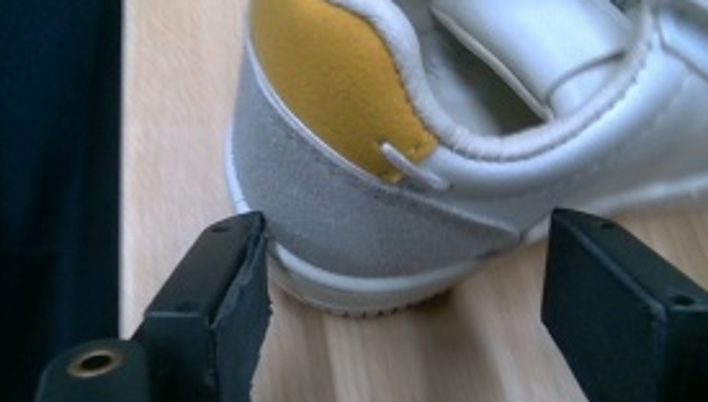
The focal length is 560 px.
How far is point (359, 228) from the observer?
104 mm

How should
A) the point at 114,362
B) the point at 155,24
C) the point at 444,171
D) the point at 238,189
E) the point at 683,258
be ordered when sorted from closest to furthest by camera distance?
the point at 114,362
the point at 444,171
the point at 238,189
the point at 683,258
the point at 155,24

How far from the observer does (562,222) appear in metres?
0.087

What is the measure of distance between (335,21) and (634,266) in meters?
0.051

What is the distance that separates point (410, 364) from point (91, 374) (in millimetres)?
72

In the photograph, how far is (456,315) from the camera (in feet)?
0.402

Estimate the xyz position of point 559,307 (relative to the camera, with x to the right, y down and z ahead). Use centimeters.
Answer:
(3.3, 1.7, 8.8)

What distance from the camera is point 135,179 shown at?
137 mm

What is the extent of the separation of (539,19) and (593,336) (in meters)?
0.065

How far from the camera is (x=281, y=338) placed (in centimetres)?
11.9

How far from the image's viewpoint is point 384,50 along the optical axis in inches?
2.90

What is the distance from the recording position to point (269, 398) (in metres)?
0.114

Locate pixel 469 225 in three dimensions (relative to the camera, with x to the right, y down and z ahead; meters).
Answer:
(0.020, 0.004, 0.095)

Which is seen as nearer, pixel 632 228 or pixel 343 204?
pixel 343 204

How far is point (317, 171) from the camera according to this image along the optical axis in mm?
95

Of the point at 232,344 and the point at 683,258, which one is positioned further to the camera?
the point at 683,258

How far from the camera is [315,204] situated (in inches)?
3.80

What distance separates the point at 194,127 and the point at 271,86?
0.063m

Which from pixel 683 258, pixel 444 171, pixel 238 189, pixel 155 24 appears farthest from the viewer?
pixel 155 24

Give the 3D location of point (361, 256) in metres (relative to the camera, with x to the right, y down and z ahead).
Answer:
(0.002, 0.011, 0.109)

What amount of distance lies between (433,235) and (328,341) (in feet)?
0.112

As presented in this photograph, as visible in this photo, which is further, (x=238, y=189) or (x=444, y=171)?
(x=238, y=189)
